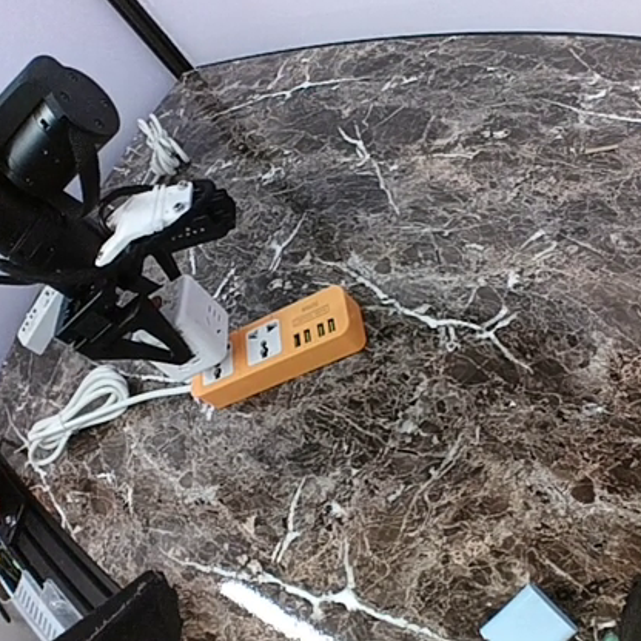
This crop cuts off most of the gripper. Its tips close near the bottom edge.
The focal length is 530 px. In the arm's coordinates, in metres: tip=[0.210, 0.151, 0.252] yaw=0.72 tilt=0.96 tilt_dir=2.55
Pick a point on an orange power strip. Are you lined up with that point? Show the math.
Orange power strip: pixel (313, 333)
Going straight down, the gripper lands at: (536, 591)
Gap right in the image ≈ -0.154 m
Gap up in the image ≈ 0.195 m
Image right, in the arm's axes = (cos(yaw), sin(yaw)) = (cos(0.72), sin(0.72)) = (0.752, 0.659)
Image up, in the arm's axes = (-sin(yaw), cos(yaw)) = (-0.659, 0.752)
Move = gap right · image right + gap up · image up = -0.154 · (0.752, 0.659) + 0.195 · (-0.659, 0.752) = (-0.244, 0.045) m
Goal = tip + move = (0.210, 0.151) + (-0.244, 0.045) = (-0.034, 0.196) m
Length of the move = √((-0.244)² + 0.045²) = 0.248 m
Lined up (within 0.02 m)? 0.248 ≥ 0.02, so no
